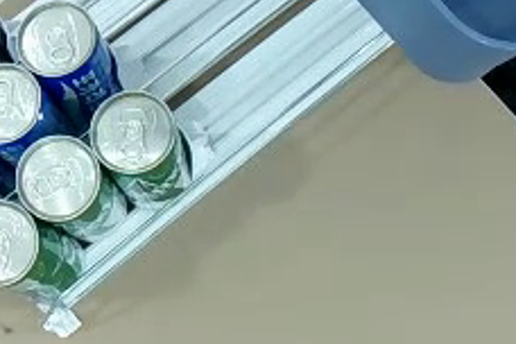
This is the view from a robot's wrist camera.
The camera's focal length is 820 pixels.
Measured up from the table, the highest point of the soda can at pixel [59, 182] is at 142 millimetres.
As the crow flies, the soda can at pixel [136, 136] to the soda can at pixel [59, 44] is 80 millimetres.
